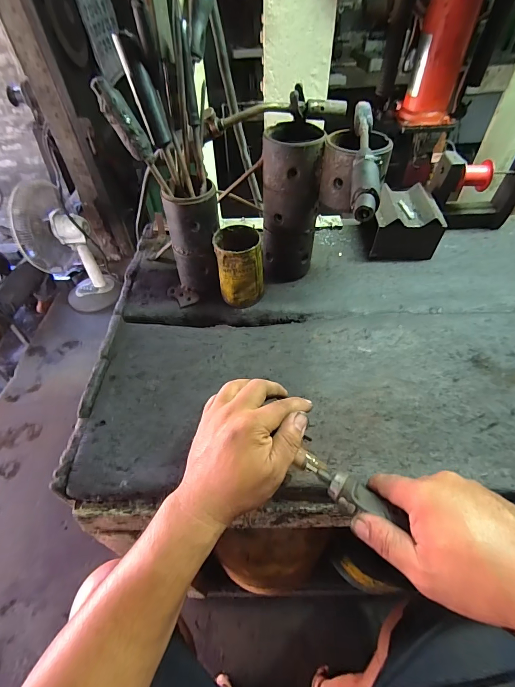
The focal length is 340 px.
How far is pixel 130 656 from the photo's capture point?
263mm

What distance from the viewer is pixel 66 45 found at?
1.425m

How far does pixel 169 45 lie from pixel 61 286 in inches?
74.26

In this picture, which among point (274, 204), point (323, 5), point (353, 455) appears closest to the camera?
point (353, 455)

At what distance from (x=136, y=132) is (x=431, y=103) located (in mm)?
710

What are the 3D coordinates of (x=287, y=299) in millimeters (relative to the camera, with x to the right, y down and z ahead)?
(53, -78, 597)

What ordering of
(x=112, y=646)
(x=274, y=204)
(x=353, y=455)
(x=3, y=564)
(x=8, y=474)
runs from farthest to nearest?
1. (x=8, y=474)
2. (x=3, y=564)
3. (x=274, y=204)
4. (x=353, y=455)
5. (x=112, y=646)

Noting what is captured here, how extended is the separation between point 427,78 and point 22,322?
236.5 cm

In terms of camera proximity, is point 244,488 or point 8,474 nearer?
point 244,488

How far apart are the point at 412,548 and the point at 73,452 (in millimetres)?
386

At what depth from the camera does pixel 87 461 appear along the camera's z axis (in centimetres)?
41.4

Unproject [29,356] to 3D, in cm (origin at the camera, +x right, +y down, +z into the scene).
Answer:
(-111.3, 6.5, 164.2)

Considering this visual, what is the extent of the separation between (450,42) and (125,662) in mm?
1094

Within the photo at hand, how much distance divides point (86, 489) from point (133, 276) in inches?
15.08

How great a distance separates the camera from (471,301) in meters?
0.577

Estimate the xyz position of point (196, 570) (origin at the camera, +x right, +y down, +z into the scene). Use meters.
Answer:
(-0.054, 0.198, 0.293)

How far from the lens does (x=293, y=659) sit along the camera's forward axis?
91.2 cm

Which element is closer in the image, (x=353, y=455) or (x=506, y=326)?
(x=353, y=455)

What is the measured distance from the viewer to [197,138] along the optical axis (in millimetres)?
479

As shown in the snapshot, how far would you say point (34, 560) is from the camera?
1.051 m

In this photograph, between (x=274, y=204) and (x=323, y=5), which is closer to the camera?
(x=274, y=204)

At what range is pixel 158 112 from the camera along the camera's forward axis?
447 mm

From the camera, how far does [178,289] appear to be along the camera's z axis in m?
0.600
